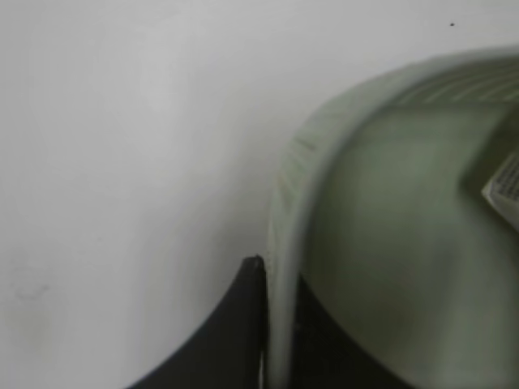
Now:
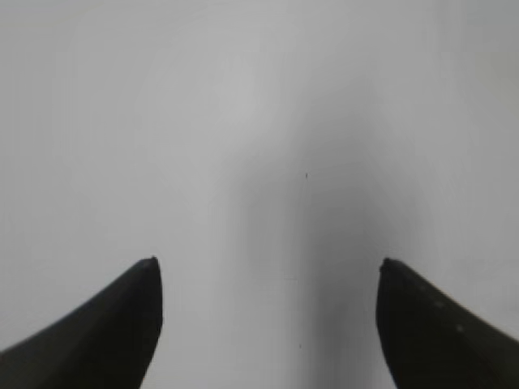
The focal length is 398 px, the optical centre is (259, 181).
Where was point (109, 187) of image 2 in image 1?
out of view
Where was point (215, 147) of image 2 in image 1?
out of view
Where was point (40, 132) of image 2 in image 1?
out of view
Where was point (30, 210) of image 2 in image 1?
out of view
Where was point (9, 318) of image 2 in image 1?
out of view
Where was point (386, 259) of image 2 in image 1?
on the gripper
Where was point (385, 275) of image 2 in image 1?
on the gripper
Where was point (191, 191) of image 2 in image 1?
out of view
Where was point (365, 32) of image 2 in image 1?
out of view
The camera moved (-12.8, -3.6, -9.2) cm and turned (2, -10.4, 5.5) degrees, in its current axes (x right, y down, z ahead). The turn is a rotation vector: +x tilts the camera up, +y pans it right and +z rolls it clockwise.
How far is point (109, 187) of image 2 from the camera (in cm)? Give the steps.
Match in image 1: out of view, so can't triangulate
Depth ≈ 31.6 cm
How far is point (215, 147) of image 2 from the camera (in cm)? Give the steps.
Match in image 1: out of view, so can't triangulate
Depth ≈ 31.1 cm
